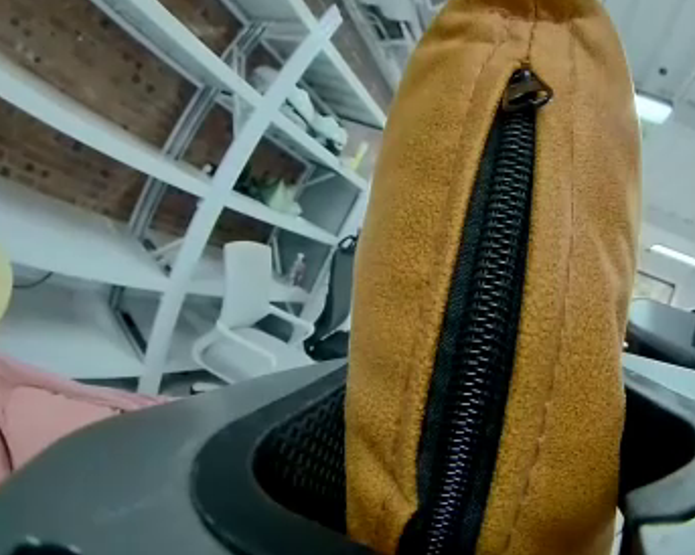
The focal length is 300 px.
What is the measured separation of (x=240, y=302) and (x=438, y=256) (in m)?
1.501

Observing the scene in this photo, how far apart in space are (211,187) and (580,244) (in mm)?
1401

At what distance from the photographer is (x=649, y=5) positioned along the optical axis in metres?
0.622

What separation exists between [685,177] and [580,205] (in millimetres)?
3353

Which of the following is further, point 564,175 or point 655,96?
point 655,96

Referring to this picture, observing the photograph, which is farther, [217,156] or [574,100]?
[217,156]

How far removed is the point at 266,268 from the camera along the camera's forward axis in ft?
5.700

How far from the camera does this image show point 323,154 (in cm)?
162.4

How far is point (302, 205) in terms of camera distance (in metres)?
2.309

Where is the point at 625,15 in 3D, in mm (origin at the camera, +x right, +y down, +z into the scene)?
(1370, -1405, 778)

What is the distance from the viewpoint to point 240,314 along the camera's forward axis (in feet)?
4.974

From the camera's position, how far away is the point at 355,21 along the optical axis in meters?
1.877

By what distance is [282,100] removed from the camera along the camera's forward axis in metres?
1.279

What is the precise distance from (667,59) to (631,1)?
47.5 cm

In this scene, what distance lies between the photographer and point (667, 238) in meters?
2.363

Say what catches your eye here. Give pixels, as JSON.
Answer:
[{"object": "black zip", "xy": [481, 300]}]

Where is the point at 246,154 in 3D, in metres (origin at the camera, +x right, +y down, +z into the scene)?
(-0.458, -0.499, 1.312)

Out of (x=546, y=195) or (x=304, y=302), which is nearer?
(x=546, y=195)
